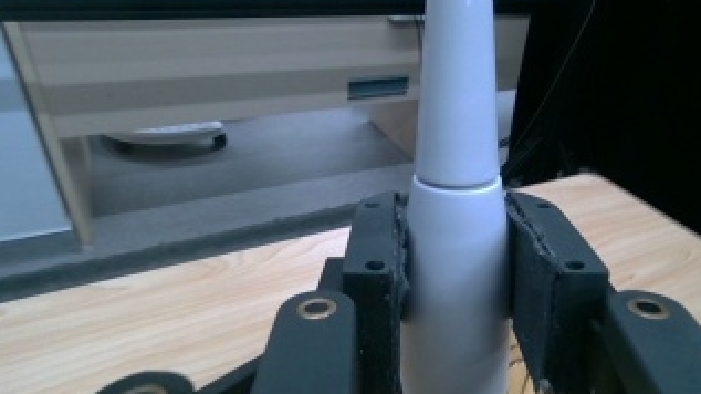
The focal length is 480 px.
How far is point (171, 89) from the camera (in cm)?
121.9
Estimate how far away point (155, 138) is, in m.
1.650
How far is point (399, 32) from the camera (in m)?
1.434
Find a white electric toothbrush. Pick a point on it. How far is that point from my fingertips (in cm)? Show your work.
Where the fingertips would meet: pixel (446, 233), depth: about 11.2 cm
White electric toothbrush: pixel (456, 346), depth: about 9.4 cm
Ahead = object depth - fingertip depth = 9.4 - 11.2 = -1.8 cm
Right of the fingertips: about 0.0 cm
Down from the fingertips: about 2.1 cm
Straight-line distance = sqrt(ahead^2 + right^2 + down^2) = sqrt((-1.8)^2 + 0.0^2 + 2.1^2) = 2.8 cm
